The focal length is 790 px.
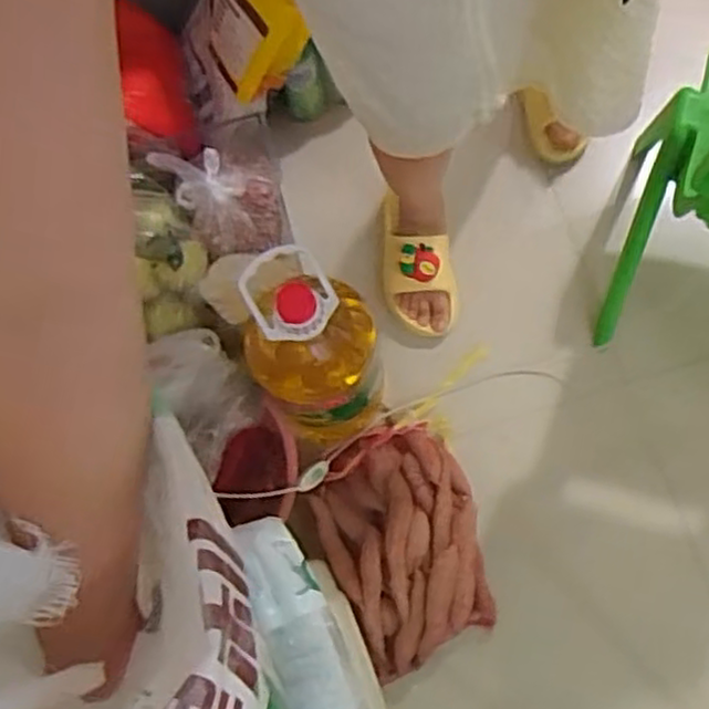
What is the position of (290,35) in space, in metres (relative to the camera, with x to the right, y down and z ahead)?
(-0.082, -0.429, 1.096)

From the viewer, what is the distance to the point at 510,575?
107.8 centimetres

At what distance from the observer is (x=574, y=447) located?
1132 mm

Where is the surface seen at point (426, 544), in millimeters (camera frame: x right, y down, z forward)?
(99, 253, 1028)

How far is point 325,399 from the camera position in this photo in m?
0.97

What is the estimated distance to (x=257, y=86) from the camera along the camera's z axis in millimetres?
1153

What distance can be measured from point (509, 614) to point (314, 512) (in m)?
0.31

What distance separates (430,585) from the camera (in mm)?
1005

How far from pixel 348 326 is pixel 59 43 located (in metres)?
0.66

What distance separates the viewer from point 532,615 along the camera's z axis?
3.497 ft

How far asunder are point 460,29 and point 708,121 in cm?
47.2

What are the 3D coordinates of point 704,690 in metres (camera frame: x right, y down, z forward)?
(0.468, 0.448, 1.006)

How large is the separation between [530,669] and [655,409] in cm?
41.3

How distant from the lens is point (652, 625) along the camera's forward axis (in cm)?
104.8

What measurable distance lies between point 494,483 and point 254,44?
0.70 meters

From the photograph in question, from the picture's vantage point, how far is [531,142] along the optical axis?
1.25 metres

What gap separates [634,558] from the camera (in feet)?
3.55

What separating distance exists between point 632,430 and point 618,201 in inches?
14.92
